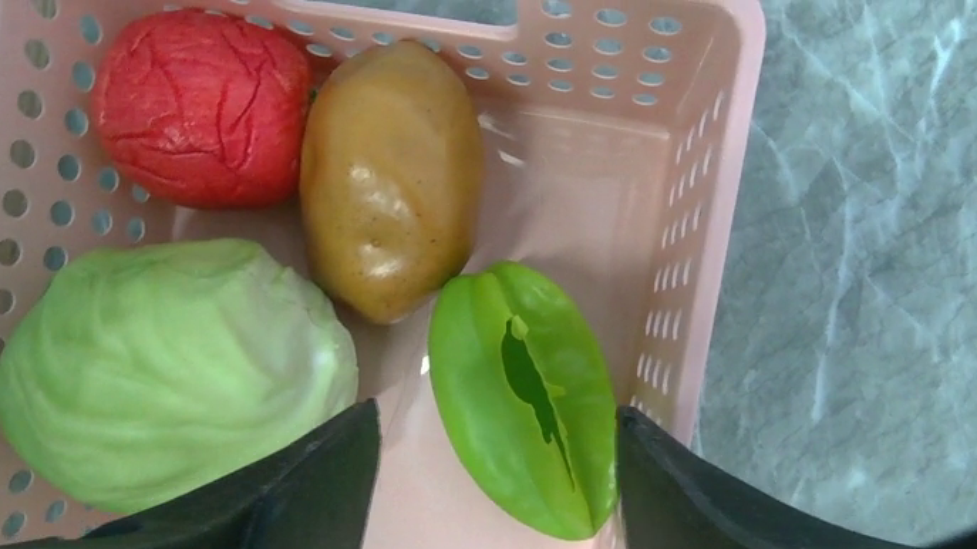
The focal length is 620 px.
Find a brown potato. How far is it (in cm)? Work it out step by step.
Location: (391, 178)
Edges: (381, 325), (401, 39)
Size in the image = sqrt((401 - 381)**2 + (325 - 39)**2) = 287 px
Physical size ~ 9.0 cm
Distance from the camera = focal length * physical size / size in the image = 620 * 9.0 / 287 = 19.4 cm
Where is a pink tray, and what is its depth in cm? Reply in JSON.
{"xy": [701, 214], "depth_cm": 16.0}
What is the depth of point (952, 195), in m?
0.224
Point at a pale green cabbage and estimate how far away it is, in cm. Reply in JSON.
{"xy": [159, 370], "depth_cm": 15.7}
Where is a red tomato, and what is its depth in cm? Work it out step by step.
Location: (202, 105)
Edges: (91, 93), (303, 123)
Size in the image = sqrt((303 - 91)**2 + (123 - 93)**2) = 214 px
Physical size ~ 6.3 cm
Distance from the camera = focal length * physical size / size in the image = 620 * 6.3 / 214 = 18.3 cm
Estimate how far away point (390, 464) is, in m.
0.243
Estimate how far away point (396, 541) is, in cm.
24.4
